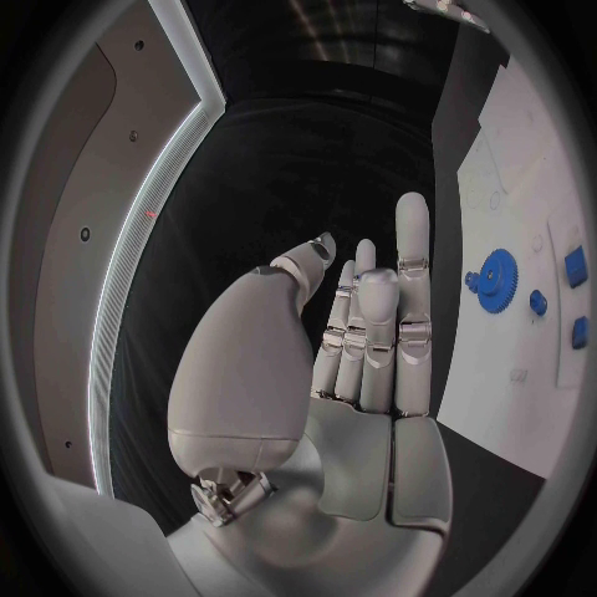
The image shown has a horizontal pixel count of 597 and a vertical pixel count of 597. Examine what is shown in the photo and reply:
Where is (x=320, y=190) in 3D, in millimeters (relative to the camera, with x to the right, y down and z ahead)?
(80, -360, 649)

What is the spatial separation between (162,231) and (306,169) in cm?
102.0

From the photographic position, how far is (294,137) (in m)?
0.75

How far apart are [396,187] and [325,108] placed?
59.4 centimetres

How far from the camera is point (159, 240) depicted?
907 mm

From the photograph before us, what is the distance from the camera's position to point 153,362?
719 millimetres

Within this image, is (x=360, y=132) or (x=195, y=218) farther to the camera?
(x=195, y=218)

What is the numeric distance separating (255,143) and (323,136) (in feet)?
1.35

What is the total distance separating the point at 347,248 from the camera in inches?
23.38

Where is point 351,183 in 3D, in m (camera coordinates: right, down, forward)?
(0.205, -0.379, 0.616)

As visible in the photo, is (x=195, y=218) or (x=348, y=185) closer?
(x=348, y=185)

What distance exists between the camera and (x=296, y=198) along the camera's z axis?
67.2cm

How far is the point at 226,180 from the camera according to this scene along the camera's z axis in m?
0.82

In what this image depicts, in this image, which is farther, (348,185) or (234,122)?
(234,122)

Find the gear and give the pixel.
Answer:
(496, 274)

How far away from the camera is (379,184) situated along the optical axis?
0.58m

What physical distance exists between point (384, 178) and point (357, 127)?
0.31 metres

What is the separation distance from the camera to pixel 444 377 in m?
0.20
